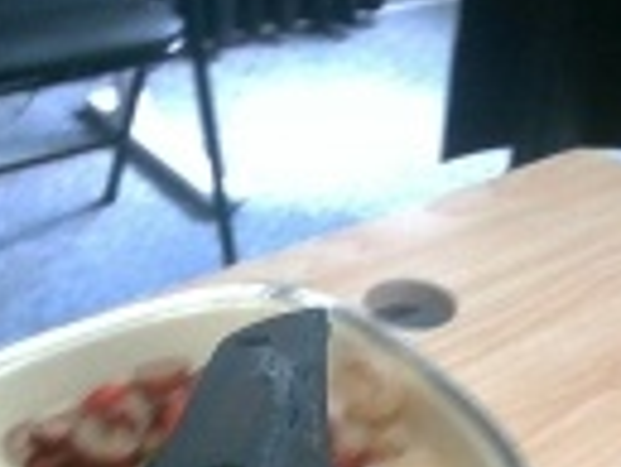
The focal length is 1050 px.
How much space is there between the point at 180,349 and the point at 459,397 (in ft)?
0.291

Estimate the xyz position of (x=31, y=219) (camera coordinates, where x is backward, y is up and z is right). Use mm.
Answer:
(-1814, 18, -458)

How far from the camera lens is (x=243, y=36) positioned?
98.86 inches

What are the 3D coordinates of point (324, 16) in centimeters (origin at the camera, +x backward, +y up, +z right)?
(-261.8, 51.5, 4.3)

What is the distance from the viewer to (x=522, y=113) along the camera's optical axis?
160.9 centimetres

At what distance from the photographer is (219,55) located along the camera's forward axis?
2472 millimetres

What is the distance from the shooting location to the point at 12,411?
30.0cm

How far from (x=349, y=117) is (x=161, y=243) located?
2.015 feet

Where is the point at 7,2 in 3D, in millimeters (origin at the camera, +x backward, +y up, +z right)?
(-1445, 292, -385)

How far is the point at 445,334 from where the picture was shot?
54.0 cm

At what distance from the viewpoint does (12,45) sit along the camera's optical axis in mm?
1328

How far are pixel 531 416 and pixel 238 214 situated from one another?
137.7cm

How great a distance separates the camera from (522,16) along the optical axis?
5.055 feet

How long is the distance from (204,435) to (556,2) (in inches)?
59.72

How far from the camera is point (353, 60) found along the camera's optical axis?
2.472m

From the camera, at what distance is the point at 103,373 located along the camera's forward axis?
316mm

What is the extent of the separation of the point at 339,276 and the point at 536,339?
116 mm

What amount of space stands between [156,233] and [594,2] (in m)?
0.788
